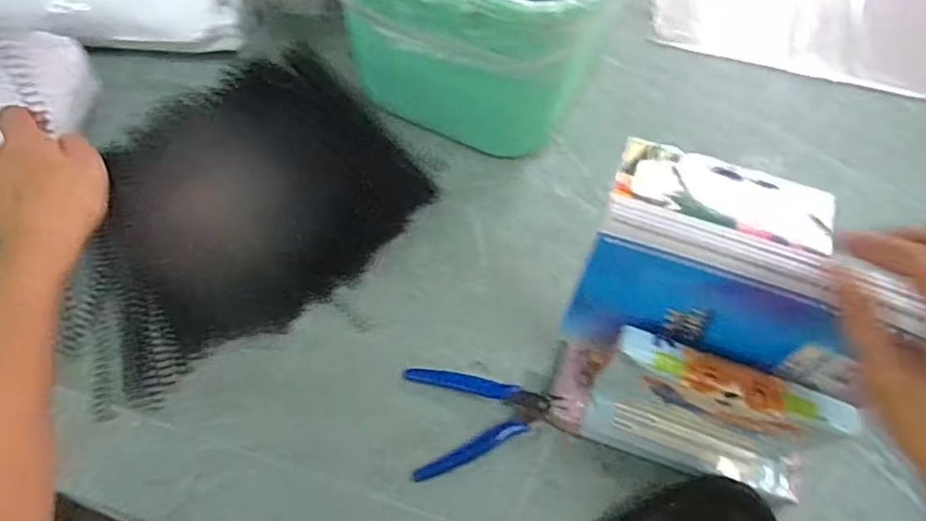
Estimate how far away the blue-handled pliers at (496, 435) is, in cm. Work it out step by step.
Edges: (412, 479), (553, 399)
Physical span parallel to the image plane ≈ 12.5 cm
Span in the image = √((553 − 412)² + (479 − 399)²) = 162 px
Focal length ≈ 610 px
Distance from the camera = focal length × physical span ÷ span in the image = 610 × 12.5 ÷ 162 = 47.1 cm
